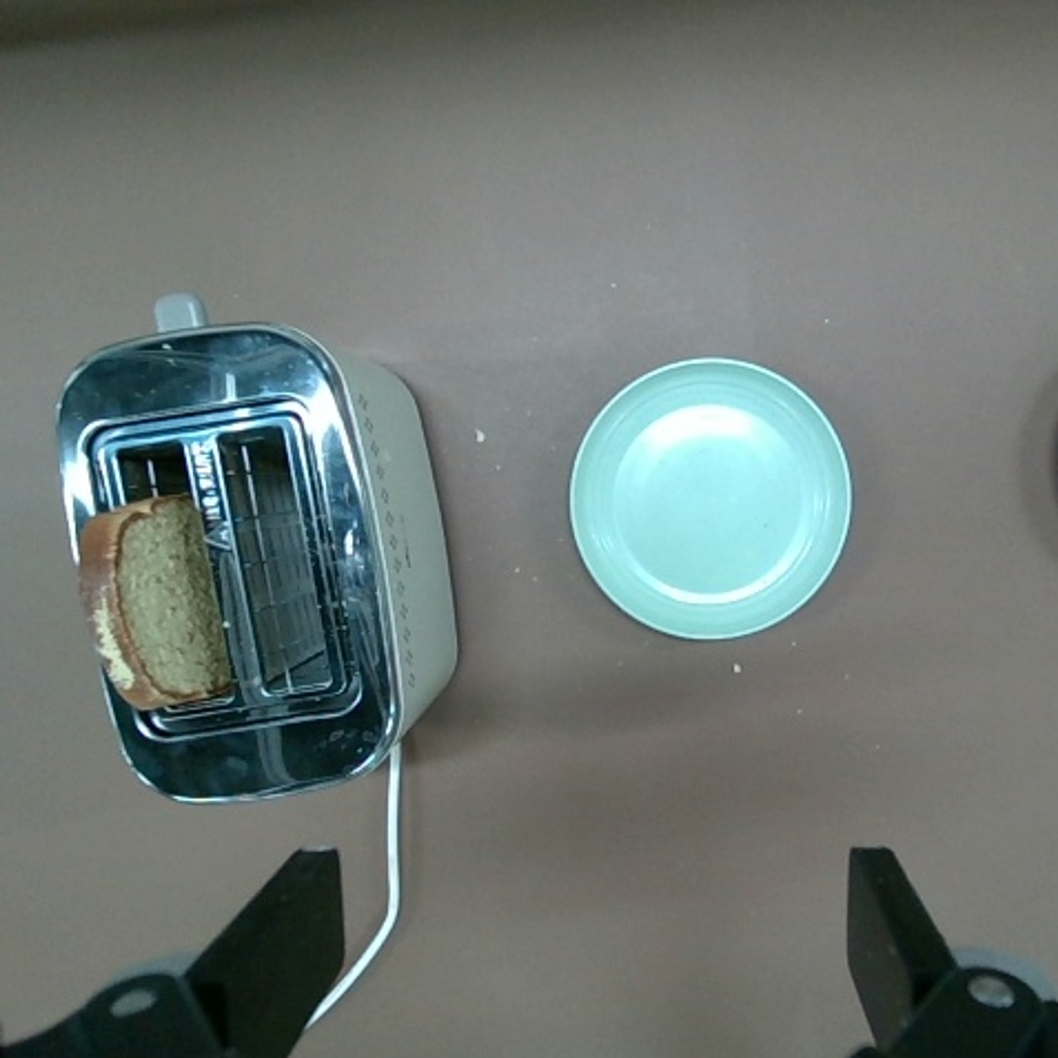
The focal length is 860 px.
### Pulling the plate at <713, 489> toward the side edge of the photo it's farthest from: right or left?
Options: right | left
left

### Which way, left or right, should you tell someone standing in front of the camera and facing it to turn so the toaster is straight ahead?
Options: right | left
right

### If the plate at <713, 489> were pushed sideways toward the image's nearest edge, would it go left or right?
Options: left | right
right

